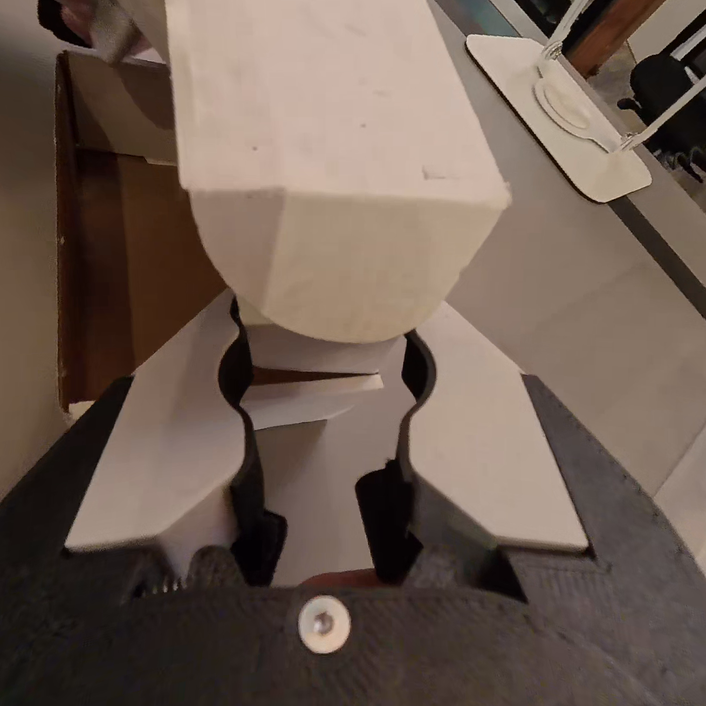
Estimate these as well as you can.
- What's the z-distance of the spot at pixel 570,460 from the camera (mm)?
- It's 78 mm away.
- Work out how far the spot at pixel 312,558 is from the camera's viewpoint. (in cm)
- Close to 18.3 cm.
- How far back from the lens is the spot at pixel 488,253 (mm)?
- The spot at pixel 488,253 sits about 316 mm away.
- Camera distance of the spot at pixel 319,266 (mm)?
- Roughly 69 mm from the viewpoint.
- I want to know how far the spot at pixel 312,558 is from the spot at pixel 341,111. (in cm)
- roughly 17.0 cm
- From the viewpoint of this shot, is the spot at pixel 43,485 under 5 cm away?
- No
